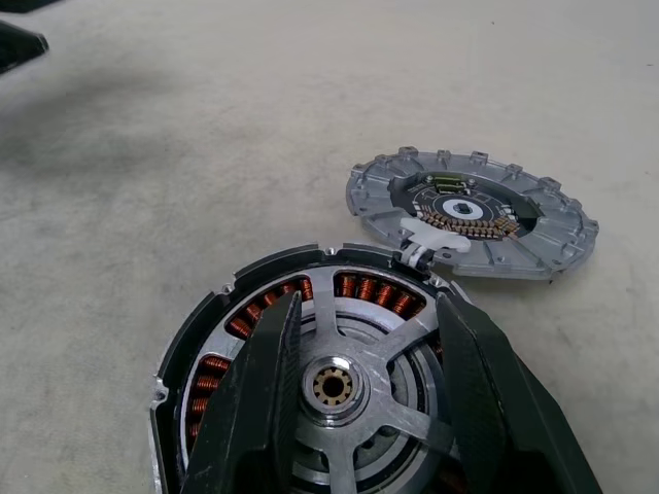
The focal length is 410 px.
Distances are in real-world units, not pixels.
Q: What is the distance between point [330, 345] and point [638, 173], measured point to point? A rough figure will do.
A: roughly 7 inches
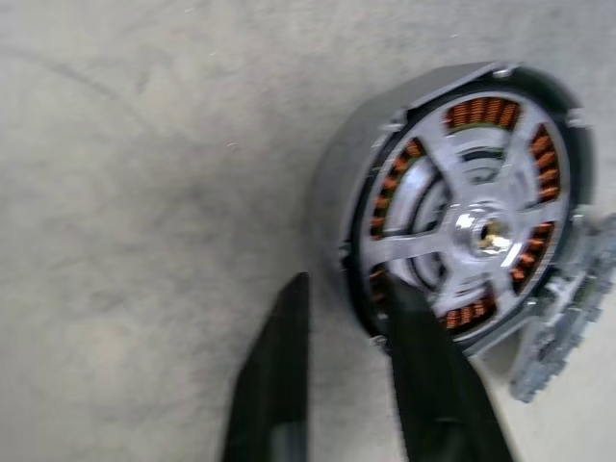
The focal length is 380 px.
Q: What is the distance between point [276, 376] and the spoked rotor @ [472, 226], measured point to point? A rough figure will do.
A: roughly 3 inches
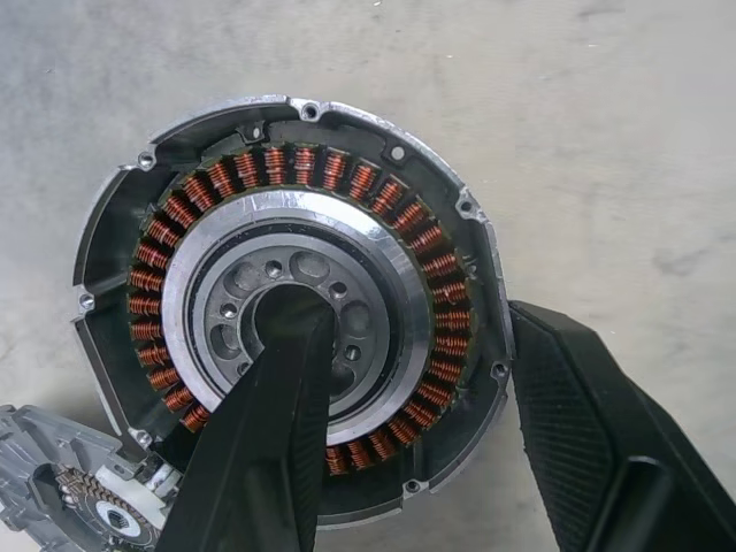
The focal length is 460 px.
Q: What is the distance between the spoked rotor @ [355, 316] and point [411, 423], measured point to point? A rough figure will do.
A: roughly 1 inch
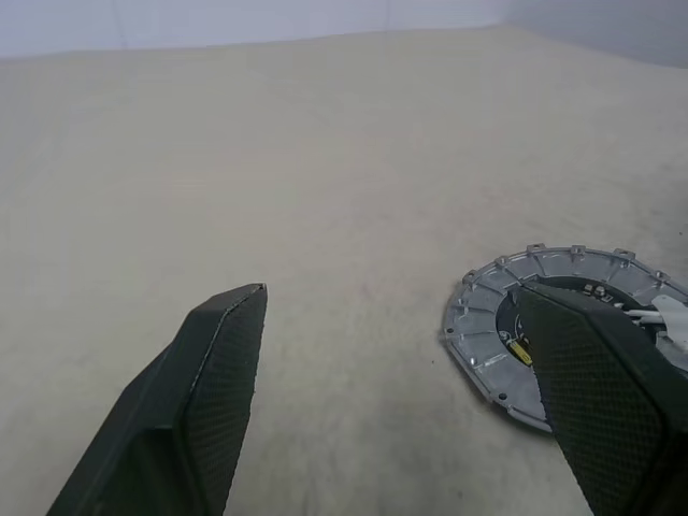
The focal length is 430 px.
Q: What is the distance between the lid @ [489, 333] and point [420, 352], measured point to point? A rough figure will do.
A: roughly 1 inch
